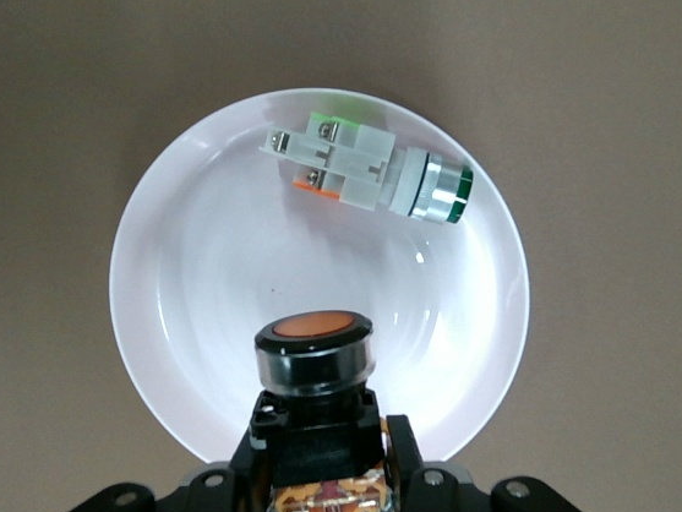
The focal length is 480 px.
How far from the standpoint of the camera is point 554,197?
8.23 inches

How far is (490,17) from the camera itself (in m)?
0.20

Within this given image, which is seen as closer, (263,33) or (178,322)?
(263,33)

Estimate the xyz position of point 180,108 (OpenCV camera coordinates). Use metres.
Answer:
(-0.072, -0.066, 0.217)

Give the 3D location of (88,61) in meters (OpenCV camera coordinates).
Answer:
(-0.113, -0.087, 0.217)

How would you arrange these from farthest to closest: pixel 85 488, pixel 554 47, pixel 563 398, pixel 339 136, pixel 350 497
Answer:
pixel 85 488, pixel 563 398, pixel 554 47, pixel 339 136, pixel 350 497

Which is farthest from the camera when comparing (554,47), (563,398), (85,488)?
(85,488)

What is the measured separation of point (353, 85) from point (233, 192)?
0.07 metres

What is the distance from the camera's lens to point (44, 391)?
246 millimetres

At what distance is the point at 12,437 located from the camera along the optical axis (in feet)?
0.82

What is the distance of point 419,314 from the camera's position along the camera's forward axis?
22.2cm

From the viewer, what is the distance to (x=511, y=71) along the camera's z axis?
0.20 meters

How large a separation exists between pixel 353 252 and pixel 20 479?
216 mm

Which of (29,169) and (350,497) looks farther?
(29,169)

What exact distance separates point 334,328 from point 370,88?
12.0 cm

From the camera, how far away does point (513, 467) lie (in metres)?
0.23

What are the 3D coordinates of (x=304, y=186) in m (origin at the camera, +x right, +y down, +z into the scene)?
(-0.014, -0.027, 0.185)

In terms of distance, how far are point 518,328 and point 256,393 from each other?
129 mm

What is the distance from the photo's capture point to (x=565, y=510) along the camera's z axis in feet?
0.32

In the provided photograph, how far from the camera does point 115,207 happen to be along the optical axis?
0.23 m

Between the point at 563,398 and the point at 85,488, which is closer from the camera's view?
the point at 563,398

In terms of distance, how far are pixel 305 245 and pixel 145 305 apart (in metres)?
0.08

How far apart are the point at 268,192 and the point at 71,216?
96mm
